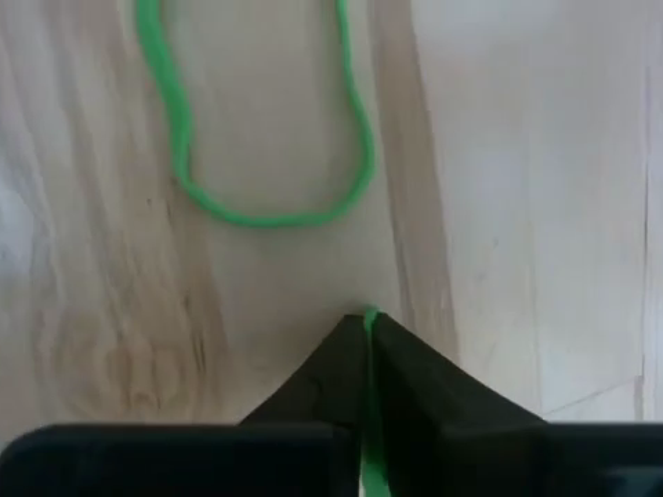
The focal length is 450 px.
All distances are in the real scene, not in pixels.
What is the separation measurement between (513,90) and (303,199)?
0.166 feet

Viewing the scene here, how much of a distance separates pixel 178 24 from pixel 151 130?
0.68 inches

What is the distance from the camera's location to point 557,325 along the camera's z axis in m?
0.11

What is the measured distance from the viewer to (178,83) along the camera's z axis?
0.240ft

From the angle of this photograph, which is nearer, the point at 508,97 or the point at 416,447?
the point at 416,447

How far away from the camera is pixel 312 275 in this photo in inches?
3.44

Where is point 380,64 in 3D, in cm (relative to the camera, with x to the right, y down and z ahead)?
(0.9, -3.4, 8.4)

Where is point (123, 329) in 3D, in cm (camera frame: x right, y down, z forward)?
(-3.7, 1.4, 7.8)

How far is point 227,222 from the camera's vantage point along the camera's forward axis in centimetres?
8.1

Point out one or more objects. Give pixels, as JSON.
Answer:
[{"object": "green rubber band", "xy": [260, 131]}]

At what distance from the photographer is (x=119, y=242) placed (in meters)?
0.07

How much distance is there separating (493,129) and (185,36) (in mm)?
62

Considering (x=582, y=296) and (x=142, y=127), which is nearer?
(x=142, y=127)

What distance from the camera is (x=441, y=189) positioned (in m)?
0.09

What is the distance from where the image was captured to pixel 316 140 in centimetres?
8.3

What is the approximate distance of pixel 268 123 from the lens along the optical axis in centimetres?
7.9

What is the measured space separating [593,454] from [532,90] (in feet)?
0.27
